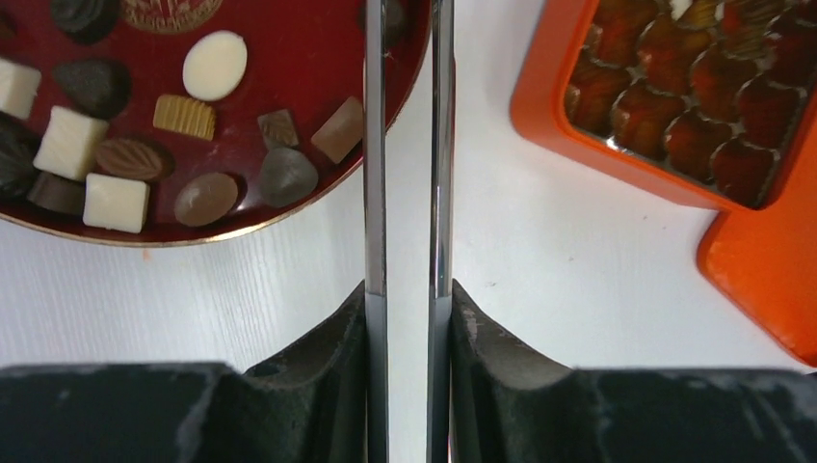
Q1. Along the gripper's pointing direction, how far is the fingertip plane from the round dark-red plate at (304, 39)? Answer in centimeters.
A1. 16.4 centimetres.

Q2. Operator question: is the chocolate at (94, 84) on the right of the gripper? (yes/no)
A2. No.

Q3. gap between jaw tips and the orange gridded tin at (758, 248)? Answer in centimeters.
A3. 35.3 centimetres.

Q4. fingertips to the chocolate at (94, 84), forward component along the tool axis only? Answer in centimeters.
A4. 11.2 centimetres.

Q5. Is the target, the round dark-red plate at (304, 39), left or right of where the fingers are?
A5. Left.

